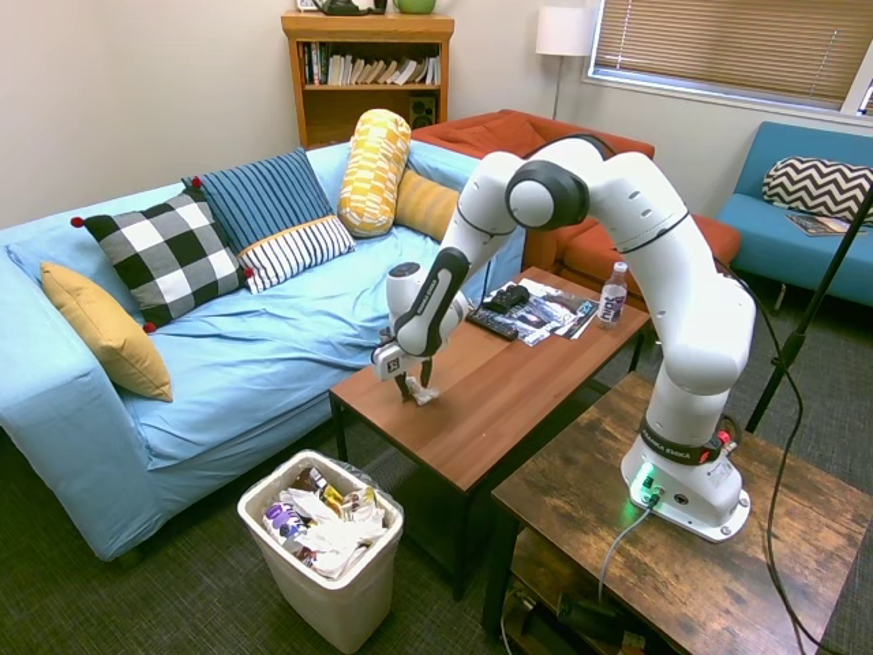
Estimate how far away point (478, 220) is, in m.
0.909
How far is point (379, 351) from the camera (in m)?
1.181
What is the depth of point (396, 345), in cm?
119.8
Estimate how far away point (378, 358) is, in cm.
118.2
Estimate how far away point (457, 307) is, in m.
1.092
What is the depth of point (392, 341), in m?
1.189
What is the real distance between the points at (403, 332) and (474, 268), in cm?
19.8
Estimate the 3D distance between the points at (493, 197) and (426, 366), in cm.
52.6
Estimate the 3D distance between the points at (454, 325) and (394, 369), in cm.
20.9
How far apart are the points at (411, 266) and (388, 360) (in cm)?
21.8
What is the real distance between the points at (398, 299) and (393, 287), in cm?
2.8
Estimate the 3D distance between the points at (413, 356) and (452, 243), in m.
0.372
